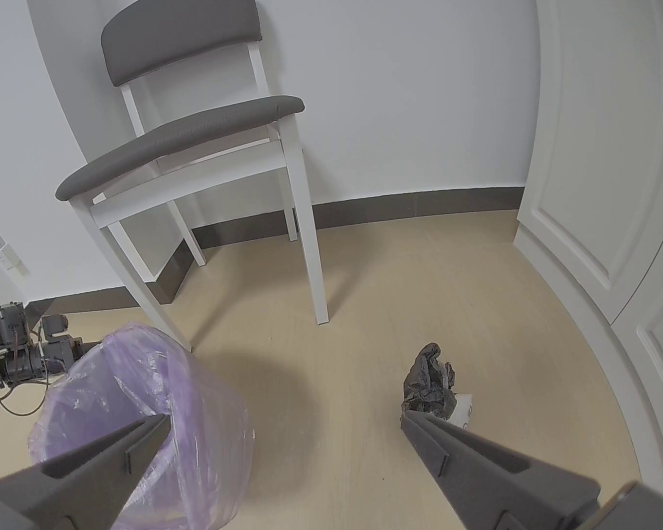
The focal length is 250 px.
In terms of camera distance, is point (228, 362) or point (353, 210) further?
point (353, 210)

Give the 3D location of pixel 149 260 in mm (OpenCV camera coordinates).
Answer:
(-502, -23, 588)

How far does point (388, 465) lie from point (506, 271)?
576mm

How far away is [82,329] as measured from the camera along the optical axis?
0.58 meters

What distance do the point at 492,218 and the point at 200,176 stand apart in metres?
0.93

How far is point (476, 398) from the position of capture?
0.40 metres

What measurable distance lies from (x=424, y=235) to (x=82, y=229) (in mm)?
1003

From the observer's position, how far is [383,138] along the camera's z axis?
28.38 inches

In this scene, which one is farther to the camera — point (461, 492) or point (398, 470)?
point (398, 470)

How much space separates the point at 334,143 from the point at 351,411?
68.7 cm

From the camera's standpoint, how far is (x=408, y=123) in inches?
27.49

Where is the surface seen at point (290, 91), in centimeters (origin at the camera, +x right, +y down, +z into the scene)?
(-9.4, -47.7, 61.7)

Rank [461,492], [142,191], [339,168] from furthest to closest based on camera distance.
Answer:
1. [339,168]
2. [142,191]
3. [461,492]

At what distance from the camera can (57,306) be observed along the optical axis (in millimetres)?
620

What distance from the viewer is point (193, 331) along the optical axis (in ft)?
1.85

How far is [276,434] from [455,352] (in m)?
0.38

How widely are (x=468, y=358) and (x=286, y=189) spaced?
63.8 centimetres

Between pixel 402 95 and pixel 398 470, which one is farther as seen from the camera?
pixel 402 95

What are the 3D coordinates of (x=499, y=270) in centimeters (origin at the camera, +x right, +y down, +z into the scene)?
(46.3, 0.5, 64.4)

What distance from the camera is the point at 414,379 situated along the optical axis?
29.1 centimetres

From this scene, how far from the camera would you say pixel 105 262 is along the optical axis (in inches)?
21.44

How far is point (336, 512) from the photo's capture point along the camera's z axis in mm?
270

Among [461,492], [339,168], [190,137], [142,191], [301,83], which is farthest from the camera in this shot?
[339,168]
